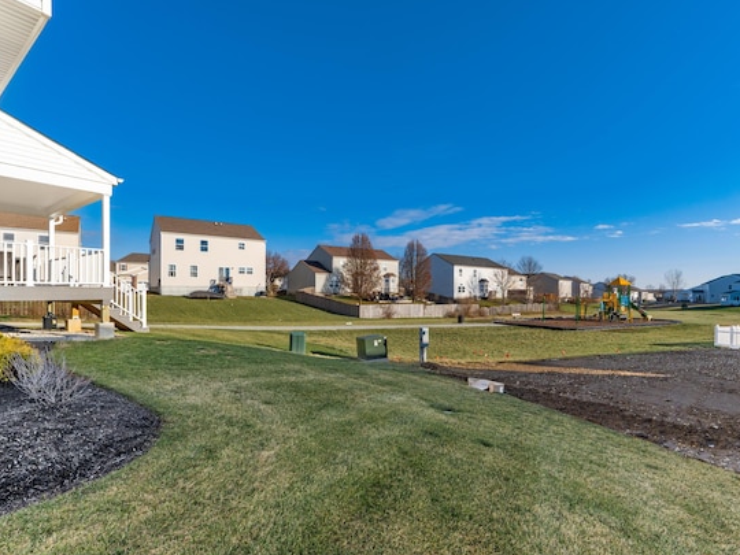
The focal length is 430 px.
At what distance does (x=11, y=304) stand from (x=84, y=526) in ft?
68.4

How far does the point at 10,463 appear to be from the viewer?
138 inches

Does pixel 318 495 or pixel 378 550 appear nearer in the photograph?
pixel 378 550

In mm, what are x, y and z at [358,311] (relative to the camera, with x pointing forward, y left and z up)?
(35833, 983, -2876)

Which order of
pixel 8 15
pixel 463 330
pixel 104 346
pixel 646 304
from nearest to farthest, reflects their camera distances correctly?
pixel 8 15, pixel 104 346, pixel 463 330, pixel 646 304

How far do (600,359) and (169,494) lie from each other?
48.9ft

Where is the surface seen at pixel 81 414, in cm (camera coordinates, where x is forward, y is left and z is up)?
(471, 317, -151)

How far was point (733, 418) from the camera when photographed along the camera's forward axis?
24.3ft

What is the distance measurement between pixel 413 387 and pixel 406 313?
1205 inches

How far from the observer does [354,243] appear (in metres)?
51.7

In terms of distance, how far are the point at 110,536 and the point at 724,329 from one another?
22.7 meters

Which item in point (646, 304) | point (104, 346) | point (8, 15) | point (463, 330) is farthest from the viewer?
point (646, 304)

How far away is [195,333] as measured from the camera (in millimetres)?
17443

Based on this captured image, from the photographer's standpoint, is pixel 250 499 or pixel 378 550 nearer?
pixel 378 550

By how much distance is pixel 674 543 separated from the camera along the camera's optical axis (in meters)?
3.04

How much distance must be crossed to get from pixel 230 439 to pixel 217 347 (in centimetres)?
648

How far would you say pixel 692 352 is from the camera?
53.7 ft

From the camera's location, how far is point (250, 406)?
217 inches

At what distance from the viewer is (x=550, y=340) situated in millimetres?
22163

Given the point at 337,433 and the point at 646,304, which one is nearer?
the point at 337,433

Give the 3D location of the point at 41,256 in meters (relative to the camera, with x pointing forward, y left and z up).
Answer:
(10.05, 7.69, 0.48)

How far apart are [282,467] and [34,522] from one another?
1705 mm

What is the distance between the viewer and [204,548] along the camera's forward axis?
2.59 m
